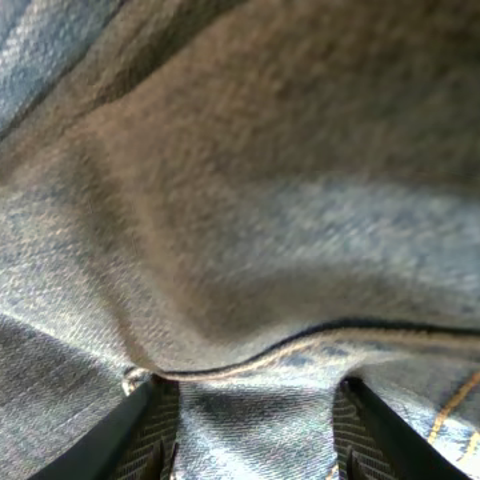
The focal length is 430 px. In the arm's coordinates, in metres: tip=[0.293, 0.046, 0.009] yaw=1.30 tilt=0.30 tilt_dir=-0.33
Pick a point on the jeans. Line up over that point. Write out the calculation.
Jeans: pixel (260, 199)
Going straight down, the gripper lands at: (256, 372)
Offset right in the image ≈ 0.000 m
Offset up in the image ≈ 0.047 m
Image right, in the arm's axes = (cos(yaw), sin(yaw)) = (cos(1.30), sin(1.30)) = (0.267, 0.964)
Image up, in the arm's axes = (-sin(yaw), cos(yaw)) = (-0.964, 0.267)
Move = offset right · image right + offset up · image up = 0.000 · (0.267, 0.964) + 0.047 · (-0.964, 0.267) = (-0.045, 0.013) m
Target = tip + move = (0.293, 0.046) + (-0.045, 0.013) = (0.248, 0.059) m
Length of the move = √((-0.045)² + 0.013²) = 0.047 m
Lined up to begin with (within 0.02 m)? 0.047 ≥ 0.02, so no
